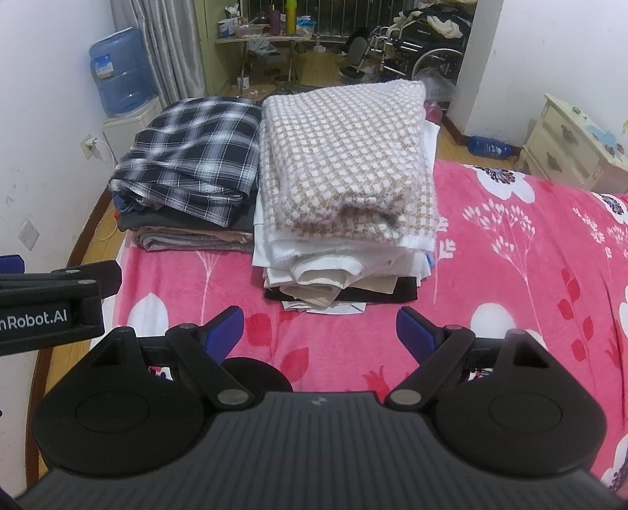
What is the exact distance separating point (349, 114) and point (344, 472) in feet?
1.128

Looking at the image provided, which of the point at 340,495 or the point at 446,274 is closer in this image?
the point at 340,495

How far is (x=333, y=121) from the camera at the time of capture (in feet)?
1.051

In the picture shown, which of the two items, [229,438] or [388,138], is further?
[388,138]

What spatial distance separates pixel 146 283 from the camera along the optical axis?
0.404 m

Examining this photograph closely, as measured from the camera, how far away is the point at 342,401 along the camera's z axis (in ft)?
0.184

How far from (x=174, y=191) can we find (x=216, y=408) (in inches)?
14.56

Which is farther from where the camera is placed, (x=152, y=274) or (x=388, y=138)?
(x=152, y=274)

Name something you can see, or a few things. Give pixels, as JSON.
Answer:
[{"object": "cream nightstand", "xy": [577, 145]}]

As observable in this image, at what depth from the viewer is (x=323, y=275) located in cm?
34.8

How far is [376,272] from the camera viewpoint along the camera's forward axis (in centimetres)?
34.8

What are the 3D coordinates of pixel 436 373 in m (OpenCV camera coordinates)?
(0.029, 0.030, 0.064)

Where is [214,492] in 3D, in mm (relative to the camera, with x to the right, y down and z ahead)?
(-17, 39, 32)

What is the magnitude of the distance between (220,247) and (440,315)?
1.140ft

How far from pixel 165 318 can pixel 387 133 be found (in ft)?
1.262

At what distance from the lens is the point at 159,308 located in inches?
15.19

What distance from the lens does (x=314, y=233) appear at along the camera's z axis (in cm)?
30.8

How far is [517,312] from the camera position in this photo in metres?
0.399
